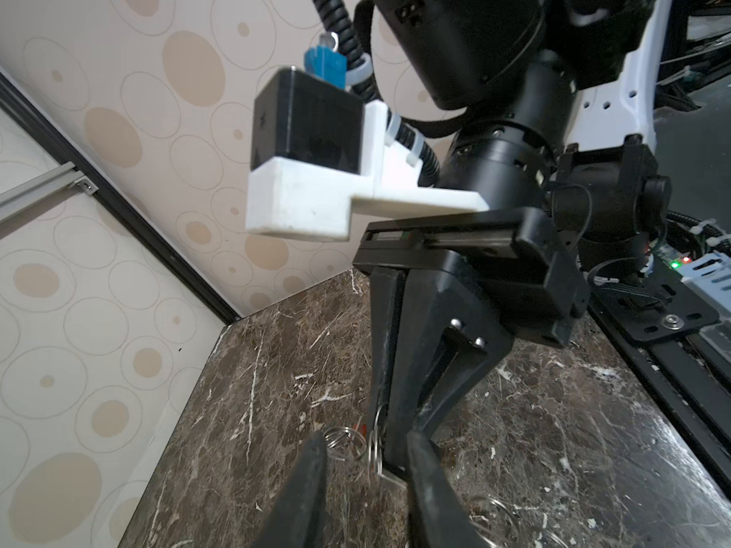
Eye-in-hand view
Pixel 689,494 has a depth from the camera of 0.221 meters.
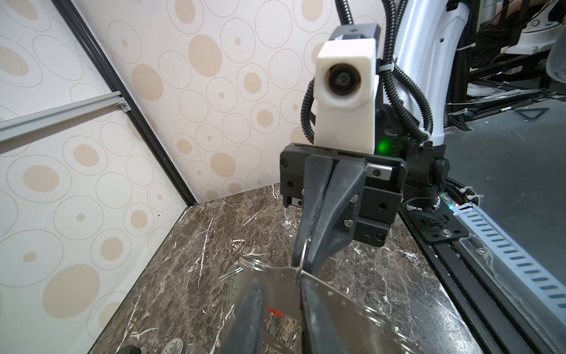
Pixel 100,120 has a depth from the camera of 0.596 meters.
